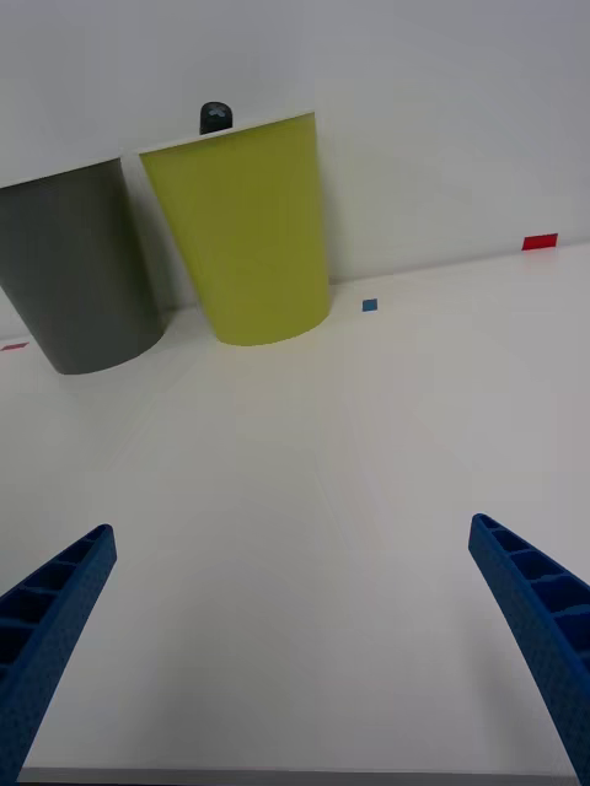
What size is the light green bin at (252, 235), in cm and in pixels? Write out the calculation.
True size ~ 23.0 cm
Edge pixels: (226, 132), (270, 342)
Size in pixels = sqrt((270 - 226)**2 + (342 - 132)**2) = 215 px
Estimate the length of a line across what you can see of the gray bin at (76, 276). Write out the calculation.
True size ~ 23.1 cm
Edge pixels: (47, 177), (99, 370)
Size in pixels = sqrt((99 - 47)**2 + (370 - 177)**2) = 200 px
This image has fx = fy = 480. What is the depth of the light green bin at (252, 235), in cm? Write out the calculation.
Distance from the camera = focal length * true size / size in pixels = 480 * 23.0 / 215 = 51.3 cm
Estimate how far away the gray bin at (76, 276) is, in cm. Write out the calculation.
Distance from the camera = focal length * true size / size in pixels = 480 * 23.1 / 200 = 55.4 cm
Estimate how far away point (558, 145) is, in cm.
60.1
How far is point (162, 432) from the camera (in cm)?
45.4
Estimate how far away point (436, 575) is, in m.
0.267
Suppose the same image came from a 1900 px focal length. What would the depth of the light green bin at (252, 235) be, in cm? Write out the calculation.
Distance from the camera = focal length * true size / size in pixels = 1900 * 23.0 / 215 = 203.3 cm
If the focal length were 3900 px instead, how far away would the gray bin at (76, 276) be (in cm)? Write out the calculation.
Distance from the camera = focal length * true size / size in pixels = 3900 * 23.1 / 200 = 450.4 cm
